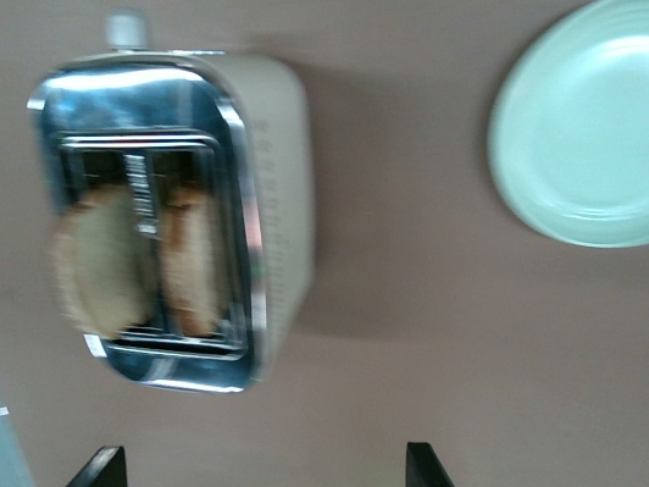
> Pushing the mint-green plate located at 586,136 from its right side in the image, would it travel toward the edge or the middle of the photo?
The middle
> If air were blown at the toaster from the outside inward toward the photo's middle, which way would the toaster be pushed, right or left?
Right
